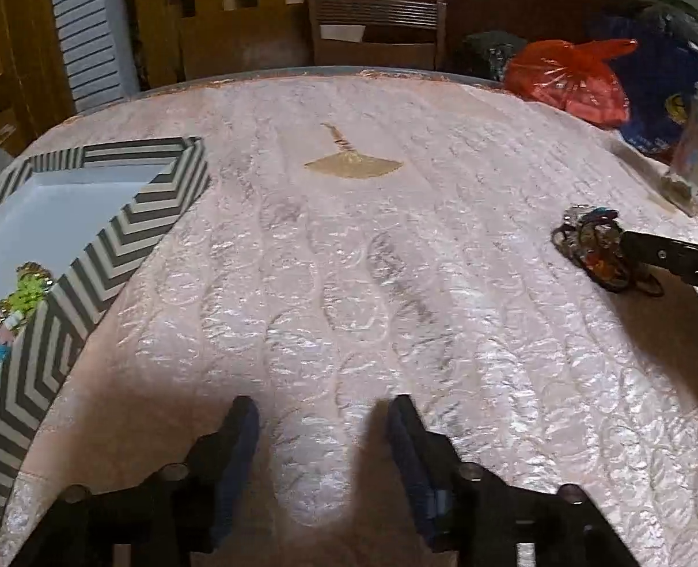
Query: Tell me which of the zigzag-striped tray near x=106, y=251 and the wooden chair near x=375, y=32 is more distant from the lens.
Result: Farther: the wooden chair
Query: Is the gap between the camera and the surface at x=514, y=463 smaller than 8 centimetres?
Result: No
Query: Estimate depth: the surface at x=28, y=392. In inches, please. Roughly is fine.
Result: 4 inches, roughly.
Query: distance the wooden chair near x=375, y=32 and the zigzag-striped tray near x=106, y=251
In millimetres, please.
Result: Straight line: 1114 millimetres.
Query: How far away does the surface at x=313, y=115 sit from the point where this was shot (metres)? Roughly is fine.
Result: Roughly 0.34 metres from the viewpoint.
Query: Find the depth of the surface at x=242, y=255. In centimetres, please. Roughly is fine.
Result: 18 centimetres, roughly.
